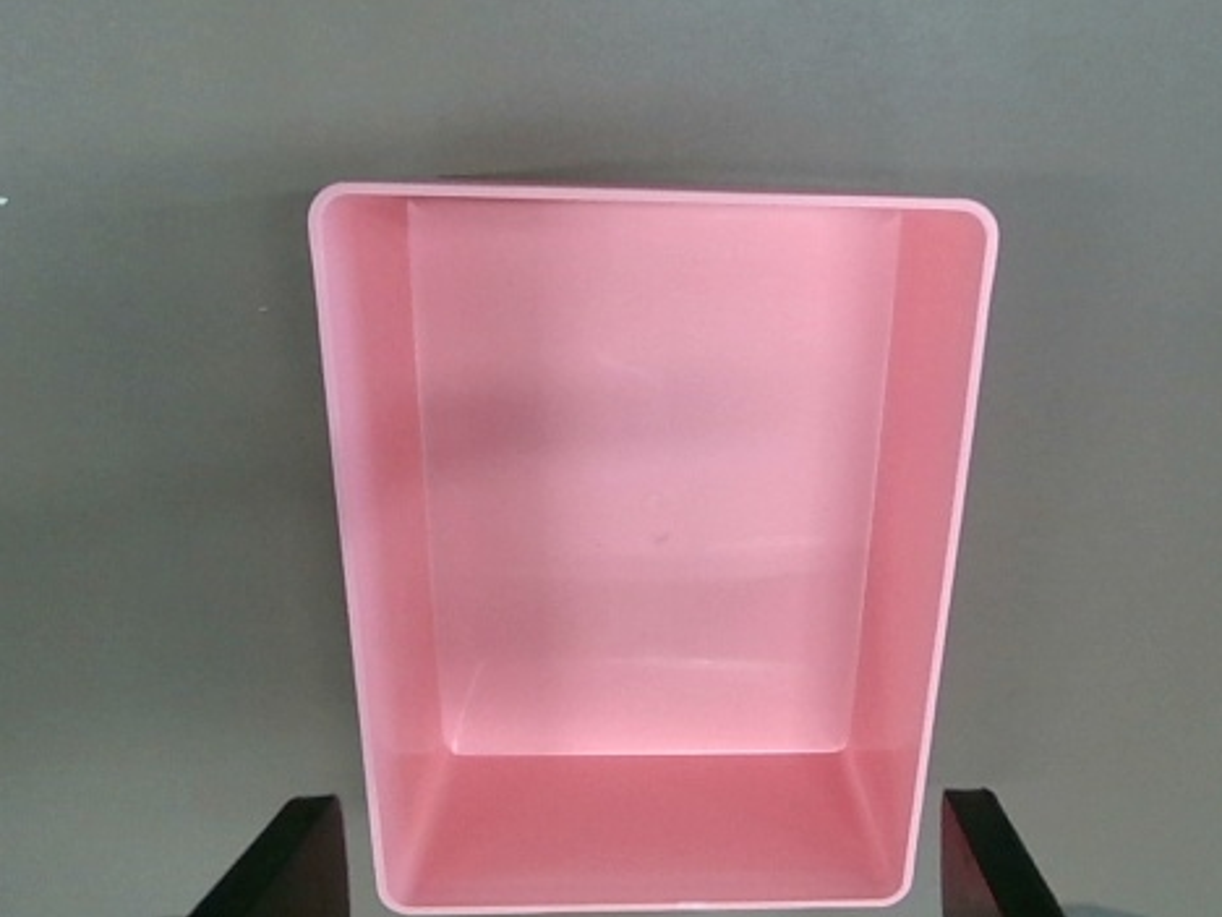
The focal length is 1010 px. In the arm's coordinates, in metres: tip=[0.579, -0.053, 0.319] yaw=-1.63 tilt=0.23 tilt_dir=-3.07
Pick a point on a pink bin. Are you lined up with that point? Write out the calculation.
Pink bin: at (651, 557)
Going straight down, the gripper lands at: (656, 336)
Gap right in the picture ≈ -0.006 m
Gap up in the picture ≈ -0.114 m
Picture right, in the arm's axes = (cos(yaw), sin(yaw)) = (cos(-1.63), sin(-1.63)) = (-0.059, -0.998)
Picture up, in the arm's axes = (-sin(yaw), cos(yaw)) = (0.998, -0.059)
Move = gap right * picture right + gap up * picture up = -0.006 * (-0.059, -0.998) + (-0.114) * (0.998, -0.059) = (-0.113, 0.013) m
Target = tip + move = (0.579, -0.053) + (-0.113, 0.013) = (0.466, -0.040) m
Length of the move = sqrt((-0.113)^2 + 0.013^2) = 0.114 m
Lined up (within 0.02 m)? 0.114 >= 0.02, so no
